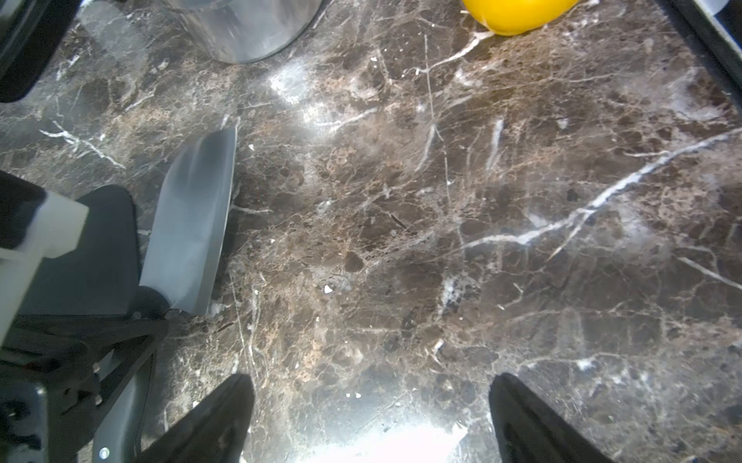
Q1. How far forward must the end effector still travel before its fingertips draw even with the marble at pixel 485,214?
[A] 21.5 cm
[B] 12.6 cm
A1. [B] 12.6 cm

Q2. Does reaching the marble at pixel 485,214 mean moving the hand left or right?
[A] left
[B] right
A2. [B] right

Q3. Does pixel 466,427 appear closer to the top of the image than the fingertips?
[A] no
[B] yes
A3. [A] no

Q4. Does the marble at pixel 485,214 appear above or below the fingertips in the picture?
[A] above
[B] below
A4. [A] above

